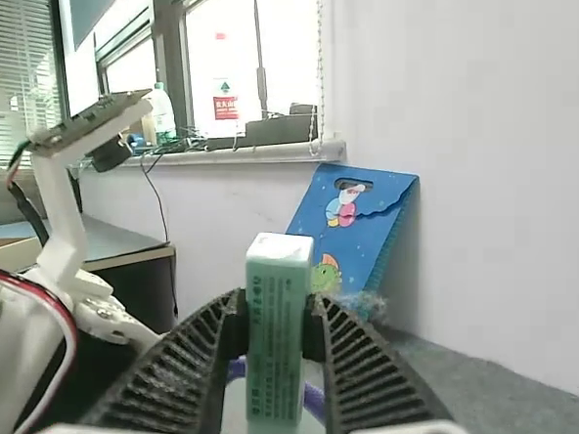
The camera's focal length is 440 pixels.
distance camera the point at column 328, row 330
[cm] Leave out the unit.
11.0
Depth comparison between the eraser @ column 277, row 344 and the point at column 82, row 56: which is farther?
point at column 82, row 56
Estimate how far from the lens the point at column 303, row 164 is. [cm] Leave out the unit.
72.4
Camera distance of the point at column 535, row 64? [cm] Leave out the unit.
43.9
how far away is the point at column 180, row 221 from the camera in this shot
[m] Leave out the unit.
1.127
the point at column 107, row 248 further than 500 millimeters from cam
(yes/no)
Yes.
